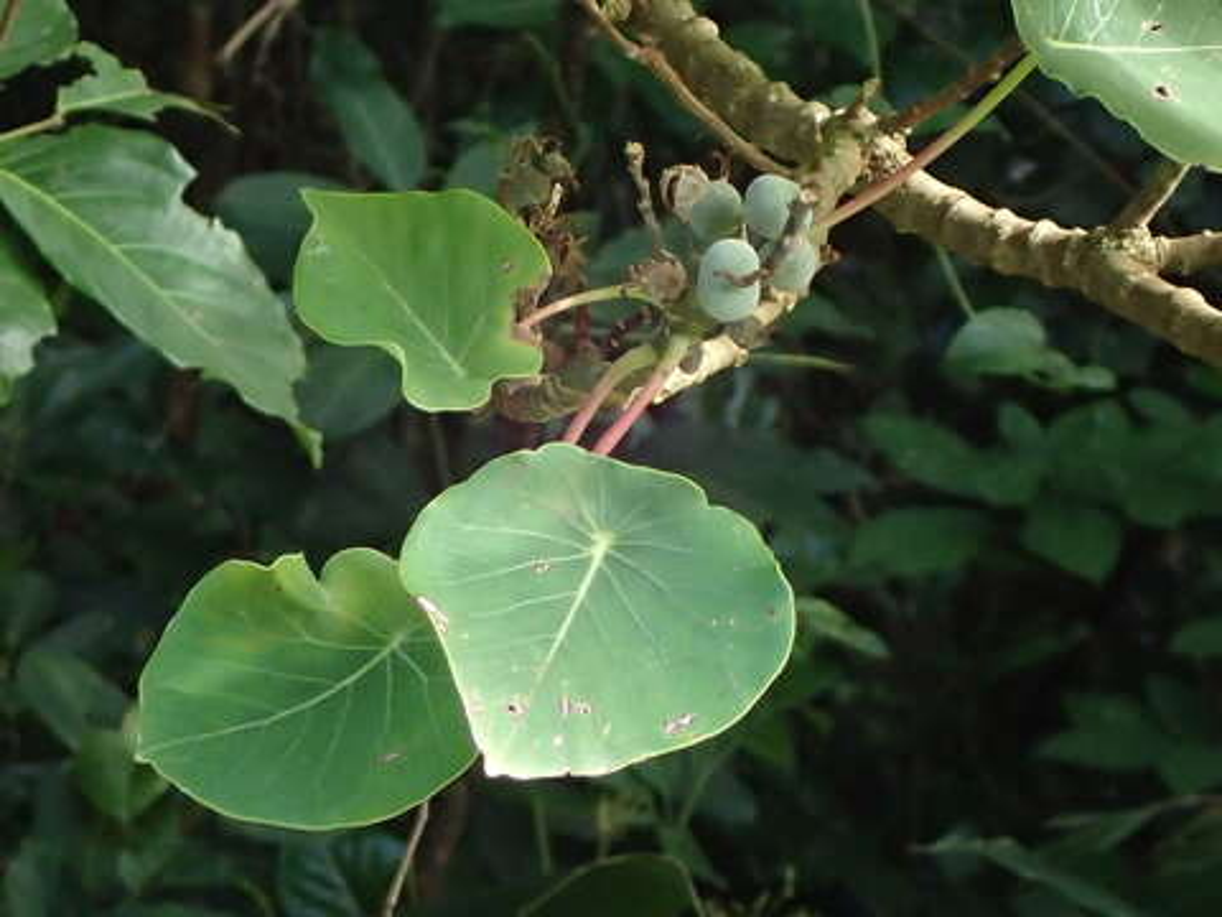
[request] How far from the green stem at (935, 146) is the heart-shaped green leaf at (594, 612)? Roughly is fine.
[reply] My estimate is 8 in.
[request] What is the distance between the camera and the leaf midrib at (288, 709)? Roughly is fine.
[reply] It's about 35 in away.
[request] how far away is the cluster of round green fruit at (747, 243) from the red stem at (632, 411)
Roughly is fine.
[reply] Estimated: 3 in.
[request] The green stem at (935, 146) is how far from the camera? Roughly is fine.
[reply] Approximately 38 in.
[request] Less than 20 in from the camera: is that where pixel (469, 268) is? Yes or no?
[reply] No.
